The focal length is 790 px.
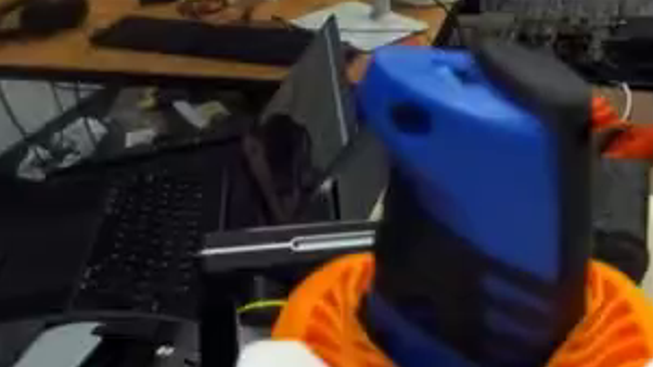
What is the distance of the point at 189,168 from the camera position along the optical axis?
990 millimetres

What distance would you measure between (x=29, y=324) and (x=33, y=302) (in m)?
0.40

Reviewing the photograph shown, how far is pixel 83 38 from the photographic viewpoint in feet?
5.72

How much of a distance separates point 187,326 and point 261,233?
0.489 feet

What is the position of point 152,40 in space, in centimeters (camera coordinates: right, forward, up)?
(-34.1, 170.1, 28.7)

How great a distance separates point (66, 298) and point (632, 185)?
0.56 meters

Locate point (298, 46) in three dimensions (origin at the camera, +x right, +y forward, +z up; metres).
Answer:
(-0.051, 1.629, 0.271)

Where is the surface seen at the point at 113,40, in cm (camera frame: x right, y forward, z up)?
(-41.9, 171.5, 28.7)

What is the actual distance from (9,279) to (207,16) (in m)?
1.10

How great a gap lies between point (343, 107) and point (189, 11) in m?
1.17

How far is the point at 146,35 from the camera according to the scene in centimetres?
172.6

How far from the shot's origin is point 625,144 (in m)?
1.12

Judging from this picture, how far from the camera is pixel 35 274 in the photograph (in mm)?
847

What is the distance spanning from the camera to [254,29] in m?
1.73

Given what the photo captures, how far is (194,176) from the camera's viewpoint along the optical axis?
0.97 metres

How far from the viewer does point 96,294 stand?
792 mm

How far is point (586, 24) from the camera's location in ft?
9.58

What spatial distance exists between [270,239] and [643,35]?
111.23 inches
